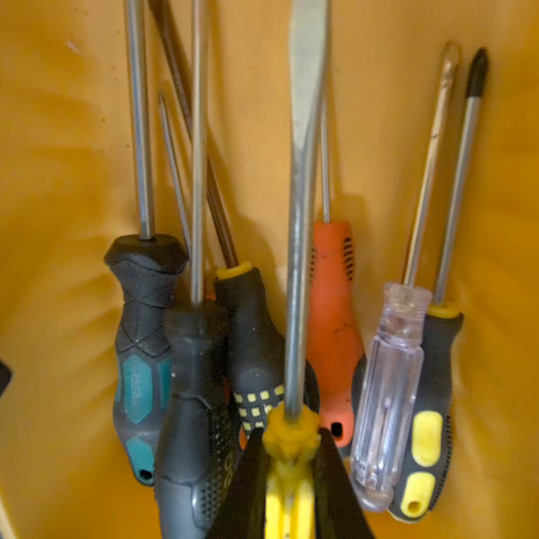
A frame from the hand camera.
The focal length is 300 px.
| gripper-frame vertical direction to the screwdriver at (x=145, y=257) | up |
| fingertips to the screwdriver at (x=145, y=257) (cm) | 7 |
